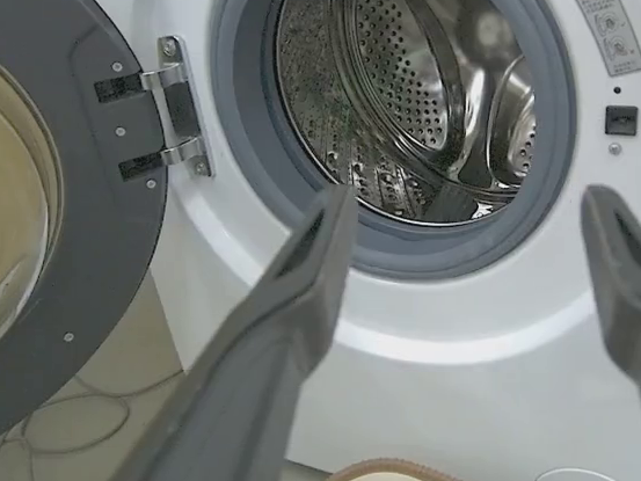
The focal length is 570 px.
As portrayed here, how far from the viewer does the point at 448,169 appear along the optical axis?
885 mm

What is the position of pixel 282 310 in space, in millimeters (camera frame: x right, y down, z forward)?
(-5, 10, 87)

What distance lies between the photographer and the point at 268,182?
58.2 centimetres

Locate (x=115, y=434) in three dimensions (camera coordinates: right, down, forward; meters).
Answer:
(-0.281, 0.271, 0.931)

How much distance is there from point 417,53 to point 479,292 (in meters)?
0.46

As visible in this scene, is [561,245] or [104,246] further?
[104,246]

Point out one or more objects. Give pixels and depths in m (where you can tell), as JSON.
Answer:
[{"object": "washing machine door", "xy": [89, 59], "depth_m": 0.513}, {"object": "grey cable", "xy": [33, 442]}]

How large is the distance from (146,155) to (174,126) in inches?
1.48

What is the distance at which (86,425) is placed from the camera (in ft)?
3.16

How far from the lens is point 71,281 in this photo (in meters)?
0.56

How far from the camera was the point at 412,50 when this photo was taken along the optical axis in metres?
0.82

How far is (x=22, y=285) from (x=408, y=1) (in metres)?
0.58

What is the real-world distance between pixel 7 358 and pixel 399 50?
60.1cm

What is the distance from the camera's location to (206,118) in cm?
58.5

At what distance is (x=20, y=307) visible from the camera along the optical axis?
21.08 inches

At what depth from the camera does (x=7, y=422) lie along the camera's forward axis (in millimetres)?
577

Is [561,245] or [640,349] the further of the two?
[561,245]

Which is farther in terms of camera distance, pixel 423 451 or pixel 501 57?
pixel 501 57
